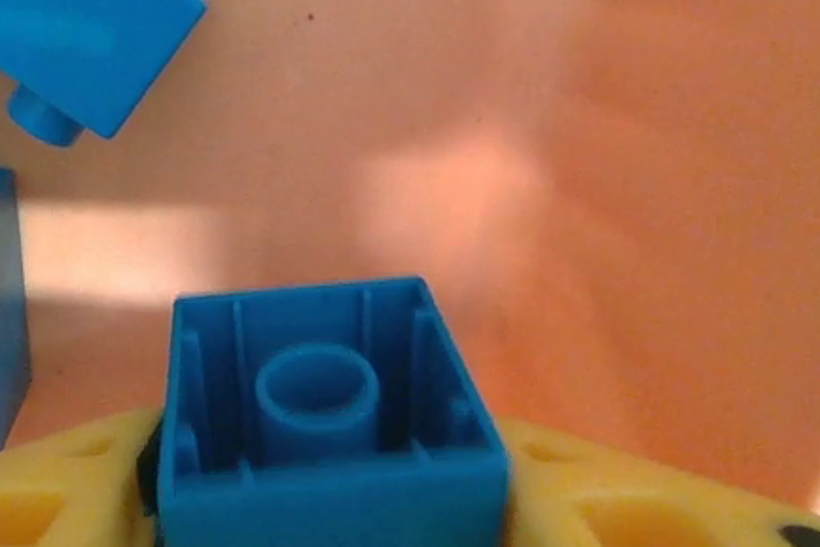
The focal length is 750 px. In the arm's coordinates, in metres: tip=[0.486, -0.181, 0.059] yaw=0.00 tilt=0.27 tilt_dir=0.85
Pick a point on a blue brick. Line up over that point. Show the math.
Blue brick: pixel (317, 436)
Going straight down, the gripper lands at: (321, 448)
Error right in the picture ≈ -0.003 m
Error up in the picture ≈ 0.012 m
Picture right, in the arm's axes = (cos(yaw), sin(yaw)) = (cos(0.00), sin(0.00)) = (1.000, 0.000)
Picture up, in the arm's axes = (-sin(yaw), cos(yaw)) = (0.000, 1.000)
Move = error right × picture right + error up × picture up = -0.003 × (1.000, 0.000) + 0.012 × (0.000, 1.000) = (-0.003, 0.012) m
New position = tip + move = (0.486, -0.181) + (-0.003, 0.012) = (0.483, -0.169) m
Length of the move = √((-0.003)² + 0.012²) = 0.012 m
Lined up before the move (within 0.02 m)? 0.012 < 0.02, so yes
